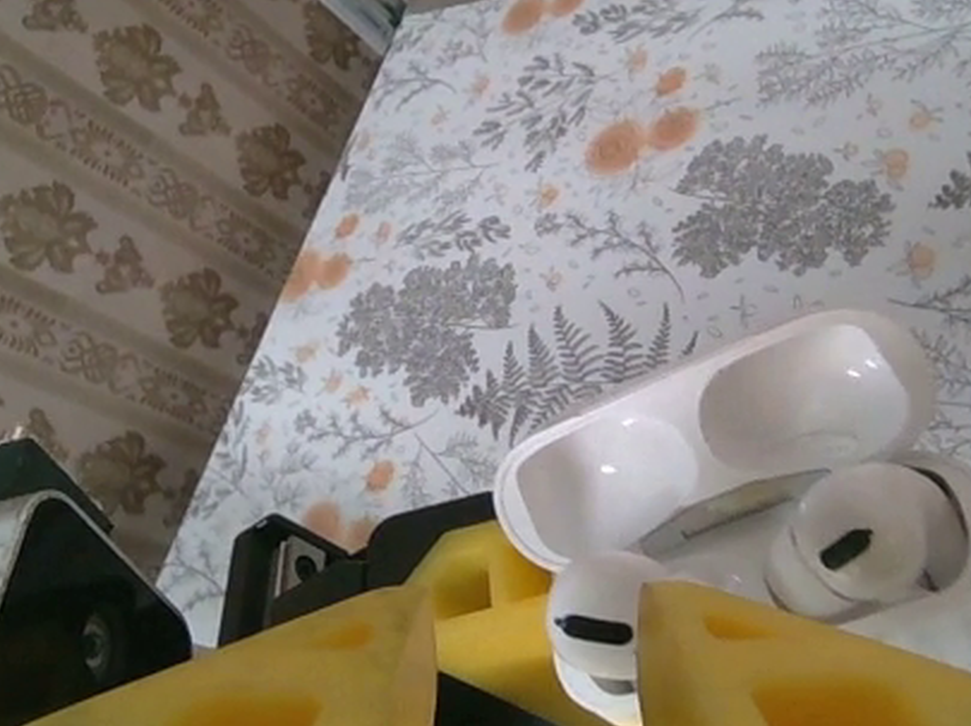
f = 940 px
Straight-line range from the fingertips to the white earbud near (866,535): 40 millimeters.
